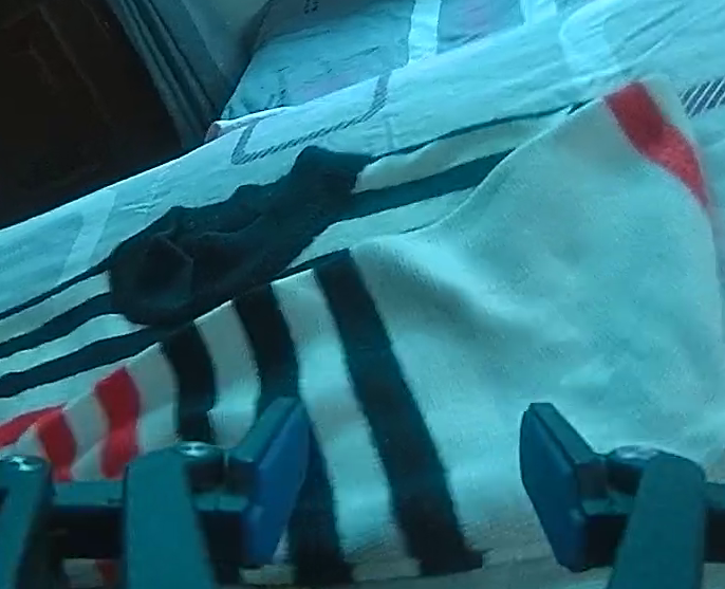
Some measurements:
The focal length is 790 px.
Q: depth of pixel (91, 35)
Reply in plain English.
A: That's 1.93 m.
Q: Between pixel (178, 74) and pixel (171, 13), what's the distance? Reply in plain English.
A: About 0.16 m, straight-line.
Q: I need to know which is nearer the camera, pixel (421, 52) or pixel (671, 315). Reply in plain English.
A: It's pixel (671, 315).
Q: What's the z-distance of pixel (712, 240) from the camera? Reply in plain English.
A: Estimated at 0.25 m.
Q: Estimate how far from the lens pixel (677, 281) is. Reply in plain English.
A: Close to 0.25 m.
